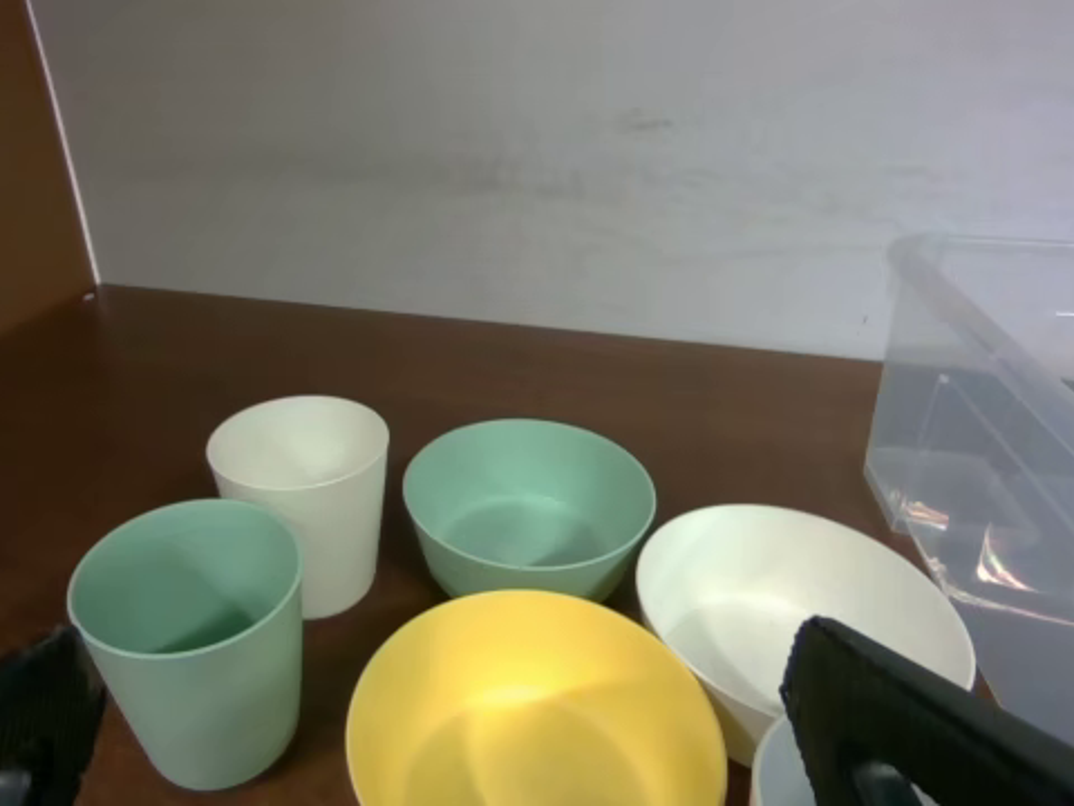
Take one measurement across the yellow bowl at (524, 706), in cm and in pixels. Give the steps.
Real size ≈ 11.9 cm
Edge pixels: (352, 698), (705, 698)
Apparent size = 705 − 352 = 353 px
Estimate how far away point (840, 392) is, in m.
0.527
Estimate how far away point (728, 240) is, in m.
0.563
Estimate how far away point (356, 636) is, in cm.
32.8
